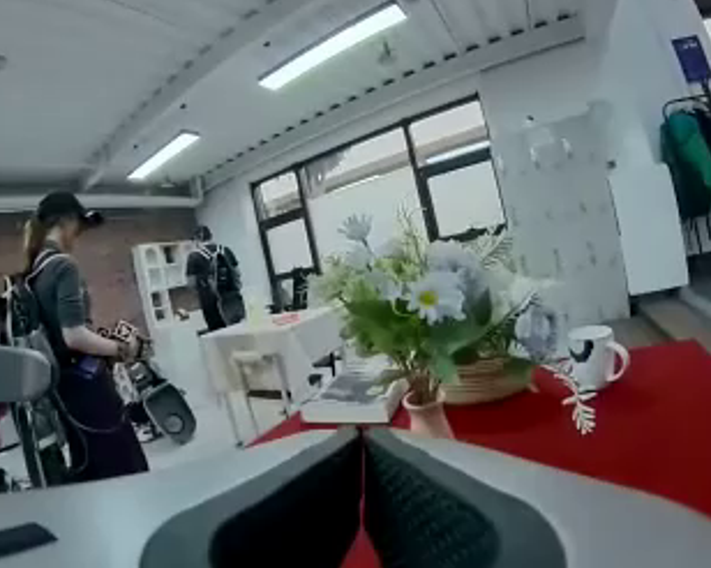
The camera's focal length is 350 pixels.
Where in the image can you see a vase?
=> (423, 412)
Estimate the true distance between the point at (599, 215) and the point at (580, 250).
=> Around 0.33m
Compared with the point at (280, 361), is the point at (430, 10) closer to the camera?
=> No
